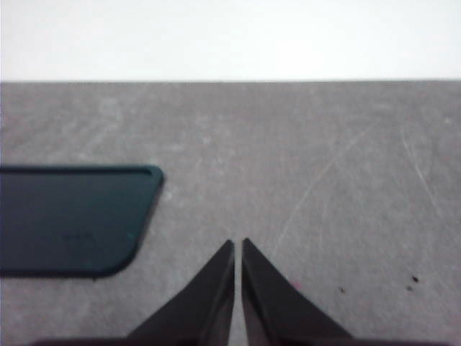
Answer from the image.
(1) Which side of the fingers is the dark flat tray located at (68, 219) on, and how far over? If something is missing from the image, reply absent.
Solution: Best guess: 16.4 cm left.
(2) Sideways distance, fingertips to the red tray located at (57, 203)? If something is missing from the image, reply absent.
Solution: absent
